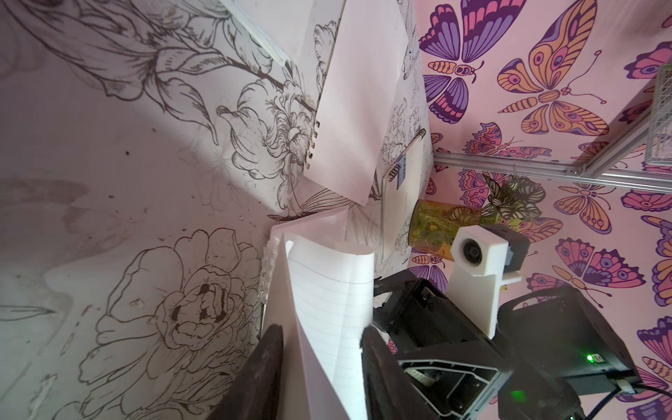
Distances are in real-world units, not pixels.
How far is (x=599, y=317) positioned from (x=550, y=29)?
0.419m

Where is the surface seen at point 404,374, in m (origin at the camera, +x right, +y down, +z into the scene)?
(0.026, 0.051, 0.076)

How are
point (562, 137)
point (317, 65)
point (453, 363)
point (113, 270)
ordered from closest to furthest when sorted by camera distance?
point (113, 270), point (453, 363), point (317, 65), point (562, 137)

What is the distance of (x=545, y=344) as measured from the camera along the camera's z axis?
0.209 meters

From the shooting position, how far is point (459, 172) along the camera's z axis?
82.4cm

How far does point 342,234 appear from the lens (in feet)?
0.994

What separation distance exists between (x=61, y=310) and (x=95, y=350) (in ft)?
0.084

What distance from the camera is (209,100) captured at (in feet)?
0.436

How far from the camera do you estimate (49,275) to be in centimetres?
9.3

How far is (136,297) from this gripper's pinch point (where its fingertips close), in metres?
0.099

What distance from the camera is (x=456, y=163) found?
81.7 centimetres

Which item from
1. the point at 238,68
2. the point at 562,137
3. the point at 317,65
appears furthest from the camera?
the point at 562,137

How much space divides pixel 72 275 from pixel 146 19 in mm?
108

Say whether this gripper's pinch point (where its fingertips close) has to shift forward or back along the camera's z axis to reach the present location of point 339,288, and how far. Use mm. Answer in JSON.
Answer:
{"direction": "forward", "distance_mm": 82}

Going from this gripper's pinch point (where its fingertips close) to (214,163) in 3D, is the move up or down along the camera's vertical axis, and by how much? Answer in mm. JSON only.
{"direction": "up", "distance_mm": 74}

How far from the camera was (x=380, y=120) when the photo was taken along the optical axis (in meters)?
0.342

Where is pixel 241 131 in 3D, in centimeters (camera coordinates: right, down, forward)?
(-5.4, -4.6, 15.4)

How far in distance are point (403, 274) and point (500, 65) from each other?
1.545ft

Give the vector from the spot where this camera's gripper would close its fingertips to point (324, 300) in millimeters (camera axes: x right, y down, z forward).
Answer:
(-1, 15, 81)

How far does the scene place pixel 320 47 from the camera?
20.3 centimetres

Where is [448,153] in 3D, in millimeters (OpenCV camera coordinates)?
(434, -171, 824)

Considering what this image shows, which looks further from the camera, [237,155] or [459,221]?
[459,221]

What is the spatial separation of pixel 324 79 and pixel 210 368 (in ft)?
0.778

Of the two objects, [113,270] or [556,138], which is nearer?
[113,270]

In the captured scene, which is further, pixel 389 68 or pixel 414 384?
pixel 389 68

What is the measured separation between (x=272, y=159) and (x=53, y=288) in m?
0.128

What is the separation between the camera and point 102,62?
0.094 meters
